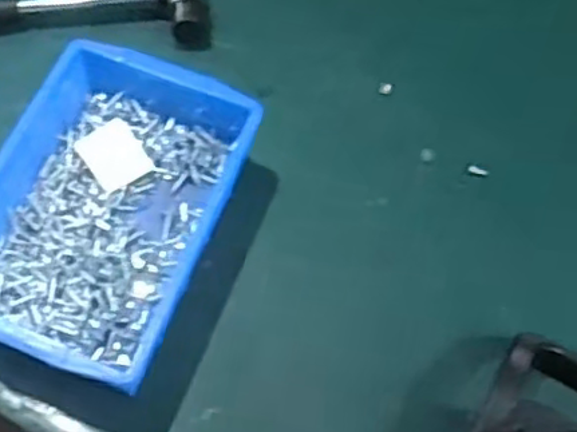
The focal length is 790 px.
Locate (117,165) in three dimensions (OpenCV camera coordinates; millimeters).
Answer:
(-113, -33, 514)

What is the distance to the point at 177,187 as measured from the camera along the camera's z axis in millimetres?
522

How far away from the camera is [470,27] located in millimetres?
601

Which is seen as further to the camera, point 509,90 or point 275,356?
point 509,90

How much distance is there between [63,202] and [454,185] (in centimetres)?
26.3

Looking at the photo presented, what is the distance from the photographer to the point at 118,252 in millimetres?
490

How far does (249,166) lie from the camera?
1.784ft

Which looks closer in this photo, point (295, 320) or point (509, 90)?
point (295, 320)

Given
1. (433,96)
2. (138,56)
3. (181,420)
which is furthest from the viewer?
(433,96)

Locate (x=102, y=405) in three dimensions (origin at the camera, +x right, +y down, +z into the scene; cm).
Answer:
(-10.8, 11.1, 45.6)

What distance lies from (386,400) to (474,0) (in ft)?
1.032

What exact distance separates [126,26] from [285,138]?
15.2 cm

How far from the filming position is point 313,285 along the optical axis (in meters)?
0.510

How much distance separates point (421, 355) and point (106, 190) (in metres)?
0.222

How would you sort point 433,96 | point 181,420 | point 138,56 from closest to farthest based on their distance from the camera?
1. point 181,420
2. point 138,56
3. point 433,96

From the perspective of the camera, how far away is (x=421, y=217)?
0.540m

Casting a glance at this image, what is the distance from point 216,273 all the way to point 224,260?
11 millimetres

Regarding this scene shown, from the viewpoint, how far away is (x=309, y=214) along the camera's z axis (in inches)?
20.93

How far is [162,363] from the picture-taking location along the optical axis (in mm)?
471

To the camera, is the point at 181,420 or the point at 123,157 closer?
the point at 181,420

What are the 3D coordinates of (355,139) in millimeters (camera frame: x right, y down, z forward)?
(46, -54, 563)

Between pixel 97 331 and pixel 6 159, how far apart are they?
11.6 centimetres

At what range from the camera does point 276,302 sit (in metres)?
0.503
